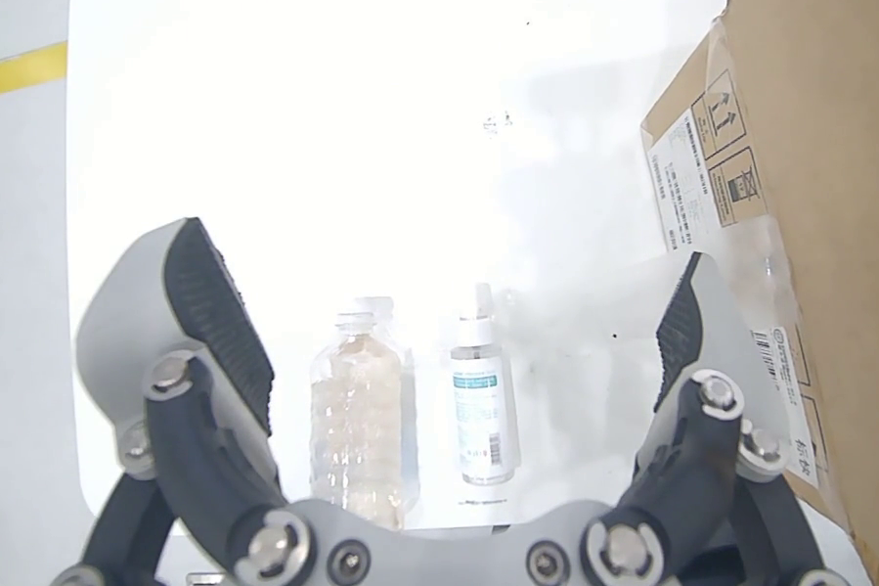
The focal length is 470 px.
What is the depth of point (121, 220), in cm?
42.2
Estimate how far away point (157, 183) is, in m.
0.421
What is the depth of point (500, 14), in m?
0.393
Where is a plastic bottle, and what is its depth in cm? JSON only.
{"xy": [354, 450], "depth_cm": 34.1}
